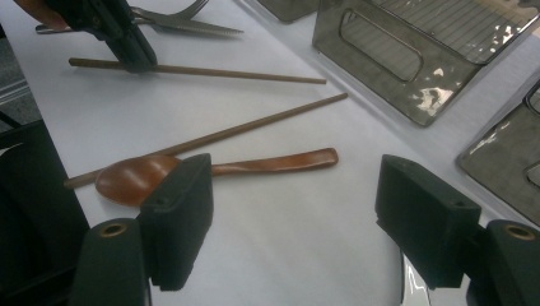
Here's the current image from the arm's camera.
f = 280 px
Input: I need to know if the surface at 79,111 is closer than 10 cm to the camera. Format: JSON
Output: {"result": false}
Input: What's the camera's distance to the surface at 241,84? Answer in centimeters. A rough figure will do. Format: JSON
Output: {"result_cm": 27}
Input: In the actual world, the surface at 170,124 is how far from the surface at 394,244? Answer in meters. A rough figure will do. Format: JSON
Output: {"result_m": 0.21}
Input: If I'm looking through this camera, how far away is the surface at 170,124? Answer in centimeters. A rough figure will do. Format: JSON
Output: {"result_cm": 25}
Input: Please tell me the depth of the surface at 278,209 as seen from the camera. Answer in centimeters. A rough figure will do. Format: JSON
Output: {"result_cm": 21}
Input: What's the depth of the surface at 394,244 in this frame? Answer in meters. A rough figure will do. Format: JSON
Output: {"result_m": 0.20}
